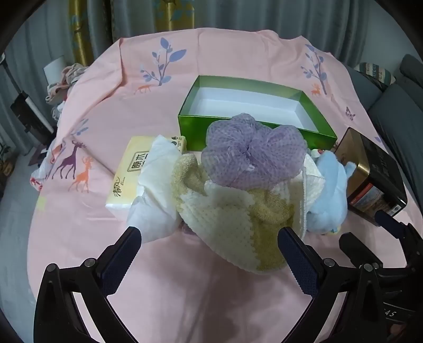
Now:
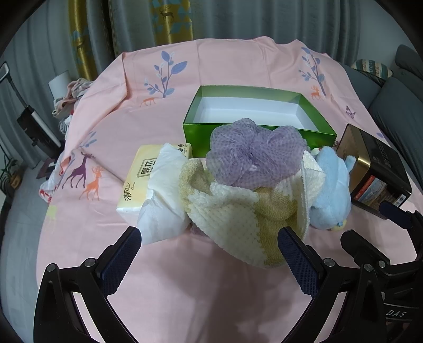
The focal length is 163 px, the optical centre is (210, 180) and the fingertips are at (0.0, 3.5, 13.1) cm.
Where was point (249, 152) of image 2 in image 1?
[248, 150]
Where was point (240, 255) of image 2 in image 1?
[233, 258]
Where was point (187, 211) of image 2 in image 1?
[179, 210]
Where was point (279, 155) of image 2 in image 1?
[278, 156]
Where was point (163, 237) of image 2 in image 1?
[153, 237]
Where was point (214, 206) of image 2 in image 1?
[207, 207]
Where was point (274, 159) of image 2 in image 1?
[274, 161]
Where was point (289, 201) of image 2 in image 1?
[285, 205]
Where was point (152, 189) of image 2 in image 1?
[143, 185]
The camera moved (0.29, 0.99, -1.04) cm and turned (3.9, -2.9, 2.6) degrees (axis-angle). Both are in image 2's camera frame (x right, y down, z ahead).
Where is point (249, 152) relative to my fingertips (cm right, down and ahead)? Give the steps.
Match in image 1: (248, 150)
Lens distortion: small
With the camera's turn undone = (248, 150) rotated by (-3.9, 2.9, -2.6) degrees = (255, 159)
Parallax in y = 159 − 152 = 7 px, too small to triangulate
Depth by eye ≈ 18.1 cm
Right of the camera ≈ 4.6 cm
Down from the camera ≈ -3.2 cm
Offset = (right, down, depth) − fingertips = (4.6, -3.2, 18.1) − (0.0, 3.5, 13.1) = (4.6, -6.7, 5.0) cm
Would the fingertips close on that exact spot? no
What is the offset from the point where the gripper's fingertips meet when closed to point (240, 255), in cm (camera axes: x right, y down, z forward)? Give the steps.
Match in image 1: (233, 258)
Lens distortion: small
With the camera's turn undone = (233, 258) rotated by (-3.9, 2.9, -2.6) degrees = (246, 272)
Parallax in y = 272 − 255 = 17 px
Pixels from centre = 272 − 180 = 92 px
Depth = (focal length × move down − pixels from centre × move ahead) ÷ parallax = (163 × 0.99 − 92 × (-1.04)) ÷ 17 = (161.37 − (-95.68)) ÷ 17 = 257.05 ÷ 17 = 15.1 cm
Right of the camera ≈ 3.1 cm
Down from the camera ≈ 7.6 cm
Offset = (right, down, depth) − fingertips = (3.1, 7.6, 15.1) − (0.0, 3.5, 13.1) = (3.1, 4.1, 2.0) cm
Would the fingertips close on that exact spot? no
